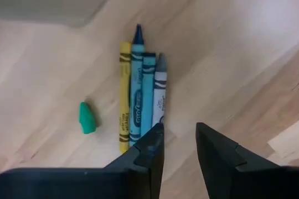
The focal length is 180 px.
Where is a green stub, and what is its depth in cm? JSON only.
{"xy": [87, 117], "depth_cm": 13.3}
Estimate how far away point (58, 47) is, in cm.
12.7
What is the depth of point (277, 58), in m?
0.112
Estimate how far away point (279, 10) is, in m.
0.106
